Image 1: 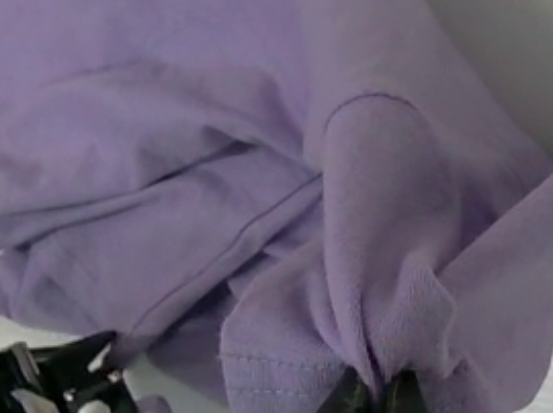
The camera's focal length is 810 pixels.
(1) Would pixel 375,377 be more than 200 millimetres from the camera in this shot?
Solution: nope
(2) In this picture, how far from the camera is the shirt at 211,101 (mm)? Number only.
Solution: 441
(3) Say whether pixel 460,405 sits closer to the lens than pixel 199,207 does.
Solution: yep
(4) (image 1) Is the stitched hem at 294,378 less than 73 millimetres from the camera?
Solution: nope
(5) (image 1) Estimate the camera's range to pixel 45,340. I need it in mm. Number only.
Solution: 535
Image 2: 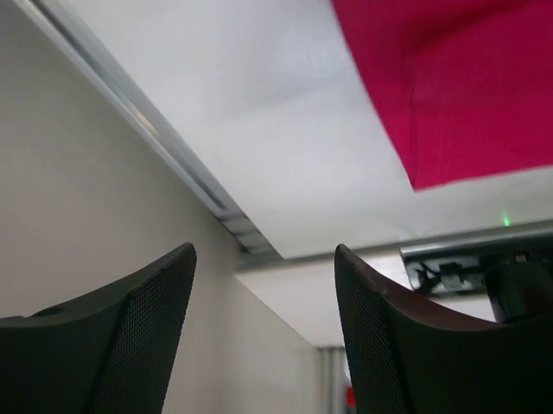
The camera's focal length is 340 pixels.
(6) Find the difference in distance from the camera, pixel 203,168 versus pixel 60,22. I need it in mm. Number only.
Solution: 90
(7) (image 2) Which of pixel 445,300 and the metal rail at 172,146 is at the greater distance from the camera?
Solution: pixel 445,300
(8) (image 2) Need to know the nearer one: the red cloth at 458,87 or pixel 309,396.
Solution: red cloth at 458,87
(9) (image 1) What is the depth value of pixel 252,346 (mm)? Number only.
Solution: 150
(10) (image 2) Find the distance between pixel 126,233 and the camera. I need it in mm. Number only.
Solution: 283
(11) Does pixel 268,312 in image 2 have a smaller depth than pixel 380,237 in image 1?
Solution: nope
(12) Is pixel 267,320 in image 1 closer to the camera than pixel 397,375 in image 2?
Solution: nope
